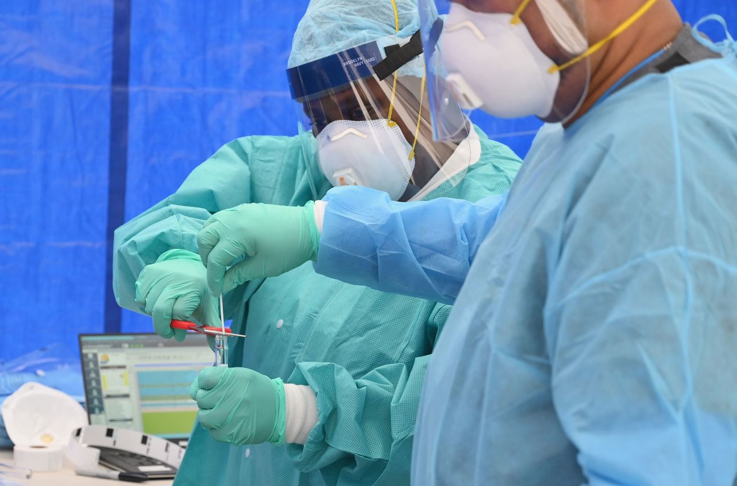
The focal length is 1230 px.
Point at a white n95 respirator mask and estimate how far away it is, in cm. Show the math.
Pixel: (365, 155)
Edge pixels: (317, 140), (413, 170)
Span in the image = √((413 - 317)² + (170 - 140)²) = 101 px
Actual span ≈ 13.4 cm
Distance = focal length × actual span / span in the image = 1230 × 13.4 / 101 = 163.2 cm
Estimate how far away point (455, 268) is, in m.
1.448
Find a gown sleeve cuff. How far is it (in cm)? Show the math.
Pixel: (299, 413)
Edge pixels: (299, 386), (299, 441)
Span in the image = 441 - 386 = 55 px
Actual span ≈ 6.9 cm
Distance = focal length × actual span / span in the image = 1230 × 6.9 / 55 = 154.3 cm
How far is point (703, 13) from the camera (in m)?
2.481
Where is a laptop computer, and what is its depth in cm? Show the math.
Pixel: (142, 384)
Edge pixels: (84, 387), (212, 365)
Span in the image = √((212 - 84)² + (387 - 365)²) = 130 px
Actual span ≈ 23.1 cm
Distance = focal length × actual span / span in the image = 1230 × 23.1 / 130 = 218.6 cm
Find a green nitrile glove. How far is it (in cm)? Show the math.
Pixel: (255, 242)
Edge pixels: (202, 259), (316, 226)
Span in the image = √((316 - 202)² + (259 - 226)²) = 119 px
Actual span ≈ 14.1 cm
Distance = focal length × actual span / span in the image = 1230 × 14.1 / 119 = 145.7 cm
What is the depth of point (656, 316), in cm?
102.8
